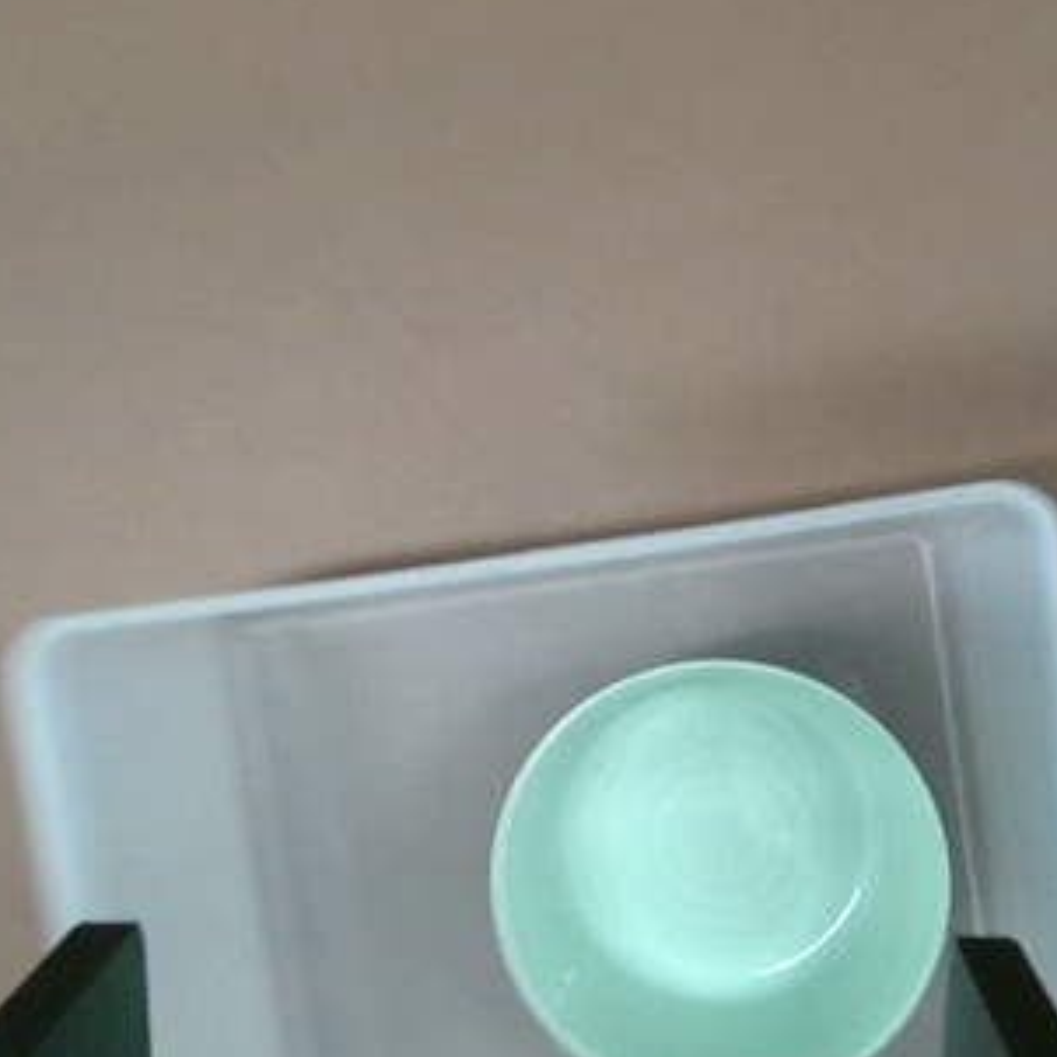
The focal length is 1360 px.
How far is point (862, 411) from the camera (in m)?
0.395
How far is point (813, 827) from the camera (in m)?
0.398
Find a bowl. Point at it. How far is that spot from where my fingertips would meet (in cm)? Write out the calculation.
Where the fingertips would meet: pixel (552, 1010), depth ≈ 16.4 cm
Bowl: pixel (719, 880), depth ≈ 40.0 cm
Ahead = object depth - fingertip depth = 40.0 - 16.4 = 23.6 cm
Right of the fingertips ≈ 3.4 cm
Down from the fingertips ≈ 5.1 cm
Distance = √(ahead² + right² + down²) = √(23.6² + 3.4² + 5.1²) = 24.4 cm
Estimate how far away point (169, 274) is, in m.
0.408
